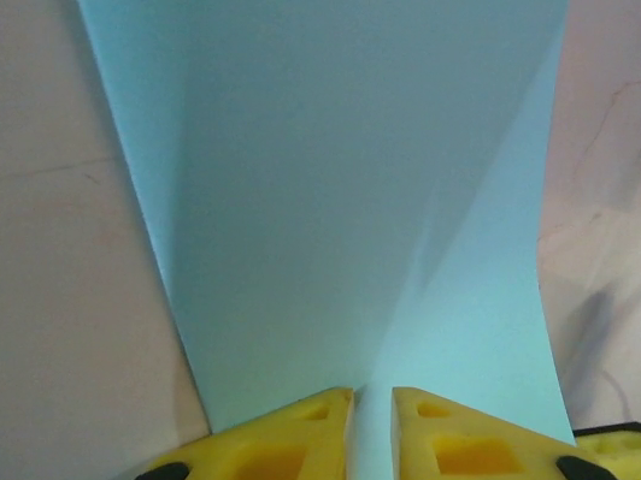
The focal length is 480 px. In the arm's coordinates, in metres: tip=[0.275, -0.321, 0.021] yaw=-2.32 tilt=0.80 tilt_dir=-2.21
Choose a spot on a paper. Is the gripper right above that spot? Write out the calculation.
Paper: at (331, 114)
Where the gripper would land: (364, 406)
Offset right in the image ≈ -0.006 m
Offset up in the image ≈ 0.058 m
Image right, in the arm's axes = (cos(yaw), sin(yaw)) = (cos(-2.32), sin(-2.32)) = (-0.681, -0.732)
Image up, in the arm's axes = (-sin(yaw), cos(yaw)) = (0.732, -0.681)
Move = offset right * image right + offset up * image up = -0.006 * (-0.681, -0.732) + 0.058 * (0.732, -0.681) = (0.047, -0.035) m
New position = tip + move = (0.275, -0.321) + (0.047, -0.035) = (0.322, -0.356) m
Distance to move = sqrt(0.047^2 + (-0.035)^2) = 0.059 m
Lined up (within 0.02 m)? 0.059 >= 0.02, so no
